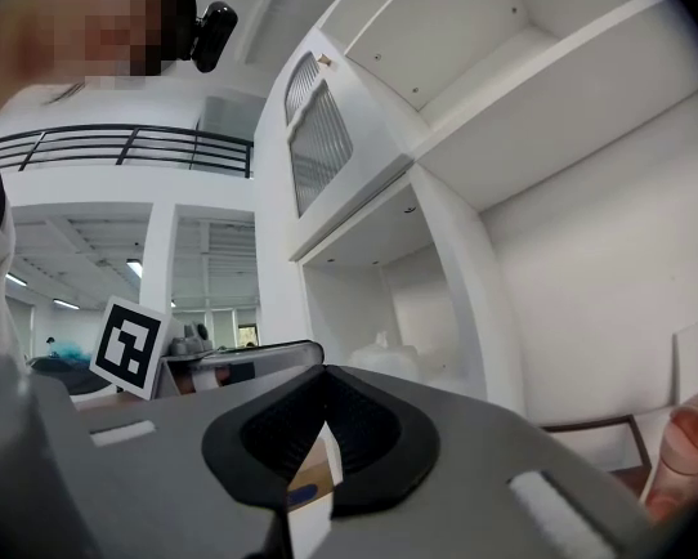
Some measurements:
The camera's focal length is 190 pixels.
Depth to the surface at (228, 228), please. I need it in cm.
The camera is 211.3 cm from the surface at (228, 228).

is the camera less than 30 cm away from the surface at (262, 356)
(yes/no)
yes

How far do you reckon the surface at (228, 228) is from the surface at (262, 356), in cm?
It's about 253.4 cm.

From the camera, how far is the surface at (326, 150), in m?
0.279 m.

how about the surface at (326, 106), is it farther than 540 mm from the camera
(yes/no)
no

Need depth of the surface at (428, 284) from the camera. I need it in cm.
About 42.9 cm from the camera.

